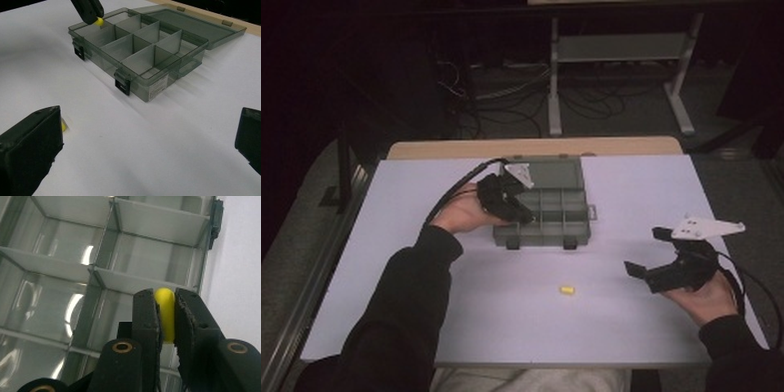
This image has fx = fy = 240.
**Question:** Looking at this photo, would you say pixel 183,318 is nearer to the camera than pixel 41,333? Return JSON.
**Answer:** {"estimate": true}

**Question:** How far does pixel 129,262 lie from the point of view of this shot in meters? Roughly is fine. Return JSON.
**Answer:** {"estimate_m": 0.19}

**Question:** Quick one: depth of the yellow earplug at 163,306 in meters? Roughly is fine. Return JSON.
**Answer:** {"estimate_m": 0.09}

**Question:** is the camera less than 0.07 m away from the divider at 69,202
Return JSON.
**Answer:** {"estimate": false}

**Question:** What distance separates the divider at 69,202 from the yellow earplug at 163,306 in meters? Roughly is fine. Return JSON.
**Answer:** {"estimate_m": 0.12}

